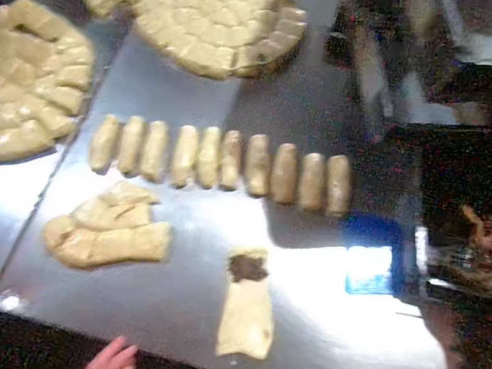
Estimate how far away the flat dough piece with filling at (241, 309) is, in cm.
50.4
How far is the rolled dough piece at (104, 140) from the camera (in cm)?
59.1
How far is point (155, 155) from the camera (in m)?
0.567
